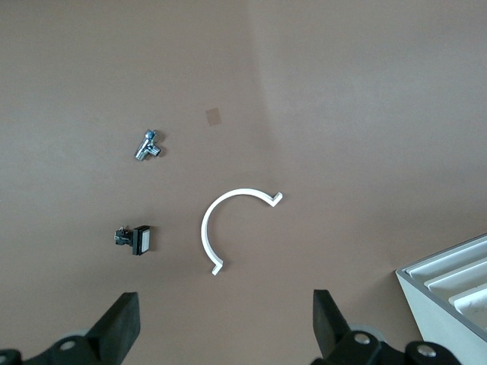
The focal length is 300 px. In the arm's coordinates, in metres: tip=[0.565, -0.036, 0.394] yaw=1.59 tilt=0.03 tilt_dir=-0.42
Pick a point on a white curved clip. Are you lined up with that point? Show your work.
White curved clip: at (271, 201)
Spot straight below the gripper: (243, 194)
Error right in the image ≈ 0.052 m
Error up in the image ≈ -0.010 m
Image right, in the arm's axes = (cos(yaw), sin(yaw)) = (cos(1.59), sin(1.59)) = (-0.019, 1.000)
Image up, in the arm's axes = (-sin(yaw), cos(yaw)) = (-1.000, -0.019)
Move = error right × image right + error up × image up = 0.052 × (-0.019, 1.000) + (-0.010) × (-1.000, -0.019) = (0.009, 0.052) m
Goal = tip + move = (0.565, -0.036) + (0.009, 0.052) = (0.574, 0.016) m
Length of the move = √(0.009² + 0.052²) = 0.053 m
Lined up (within 0.02 m)? 0.053 ≥ 0.02, so no
